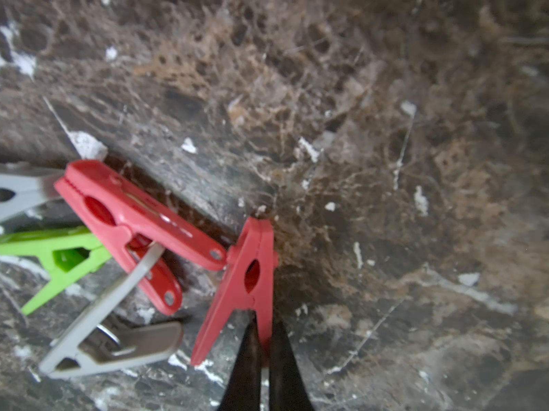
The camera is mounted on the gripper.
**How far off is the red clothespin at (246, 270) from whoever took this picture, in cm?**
Somewhere near 8.0cm.

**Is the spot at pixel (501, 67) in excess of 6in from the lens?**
nope

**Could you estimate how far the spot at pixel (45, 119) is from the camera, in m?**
About 0.073m.

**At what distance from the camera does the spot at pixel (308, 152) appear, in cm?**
Estimated at 7.6cm.

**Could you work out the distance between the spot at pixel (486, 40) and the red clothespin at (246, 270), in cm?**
That's roughly 9.5cm.

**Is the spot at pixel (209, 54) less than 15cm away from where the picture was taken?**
yep

